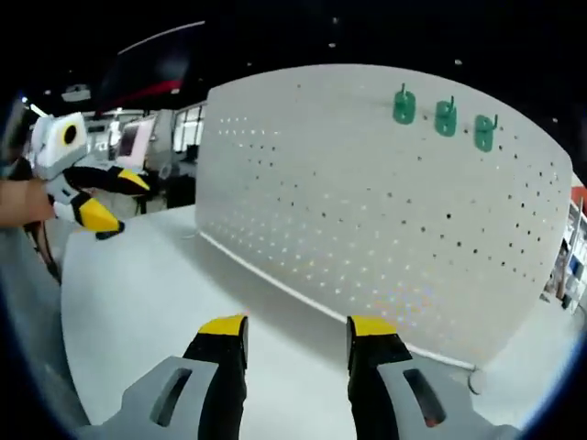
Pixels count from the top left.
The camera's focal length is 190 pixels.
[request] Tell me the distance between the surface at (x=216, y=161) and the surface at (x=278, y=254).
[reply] around 23.3 centimetres
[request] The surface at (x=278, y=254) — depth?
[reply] around 32.0 centimetres
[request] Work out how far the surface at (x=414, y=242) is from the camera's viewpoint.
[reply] around 20.0 centimetres
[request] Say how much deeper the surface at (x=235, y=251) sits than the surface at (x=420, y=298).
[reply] around 18.3 centimetres
